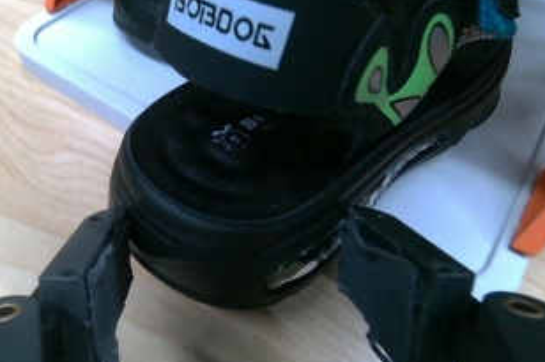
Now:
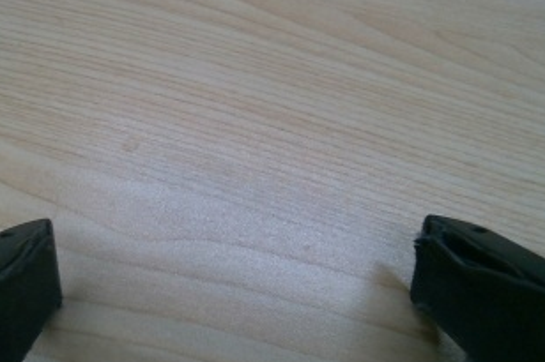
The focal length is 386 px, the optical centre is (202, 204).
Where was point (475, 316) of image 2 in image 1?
on the gripper
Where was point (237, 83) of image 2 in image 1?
out of view
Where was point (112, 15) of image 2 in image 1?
out of view
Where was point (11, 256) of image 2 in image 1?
on the gripper
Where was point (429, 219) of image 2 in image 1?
on the gripper
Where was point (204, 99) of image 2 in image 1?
out of view
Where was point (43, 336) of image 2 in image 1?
on the gripper
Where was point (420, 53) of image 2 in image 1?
out of view
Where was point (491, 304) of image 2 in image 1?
on the gripper
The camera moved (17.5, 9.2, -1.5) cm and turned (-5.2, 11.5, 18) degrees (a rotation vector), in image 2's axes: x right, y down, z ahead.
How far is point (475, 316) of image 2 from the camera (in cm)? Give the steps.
In image 1: it moves with the camera, so can't triangulate
Depth ~ 7.0 cm
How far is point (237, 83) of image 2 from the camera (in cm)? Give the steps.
In image 1: out of view, so can't triangulate
Depth ~ 13.3 cm
